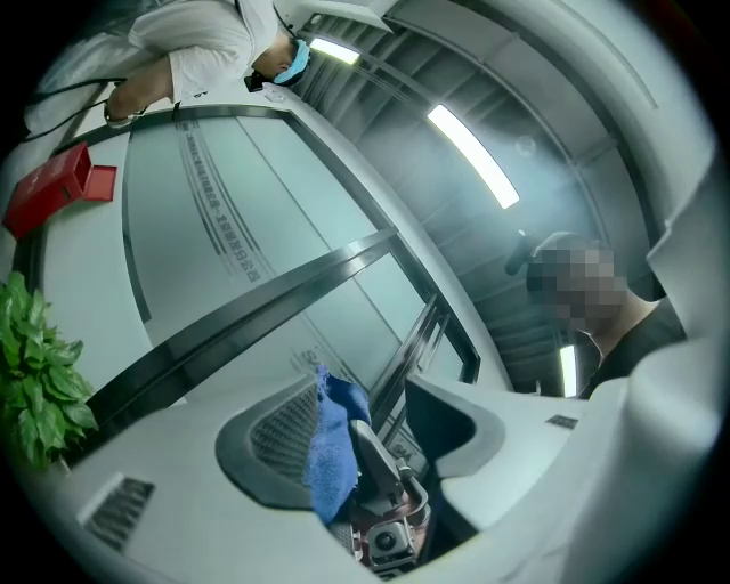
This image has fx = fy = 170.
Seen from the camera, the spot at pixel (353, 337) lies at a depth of 106.1 cm.
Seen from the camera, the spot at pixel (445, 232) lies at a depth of 204.9 cm.
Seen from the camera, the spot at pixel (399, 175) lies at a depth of 200.7 cm.
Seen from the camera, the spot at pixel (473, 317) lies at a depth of 219.2 cm.
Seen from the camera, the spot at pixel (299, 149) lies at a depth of 147.9 cm.
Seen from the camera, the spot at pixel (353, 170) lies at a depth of 179.4 cm.
